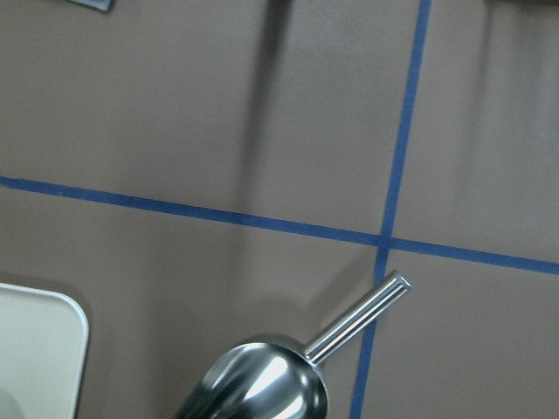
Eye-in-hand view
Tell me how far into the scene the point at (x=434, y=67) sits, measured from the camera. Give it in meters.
0.350m.

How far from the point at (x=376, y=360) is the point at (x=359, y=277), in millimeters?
74mm.

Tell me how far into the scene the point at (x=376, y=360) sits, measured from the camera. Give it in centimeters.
35.1cm.

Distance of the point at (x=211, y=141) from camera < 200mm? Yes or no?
No.

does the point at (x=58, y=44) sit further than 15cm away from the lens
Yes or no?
Yes.

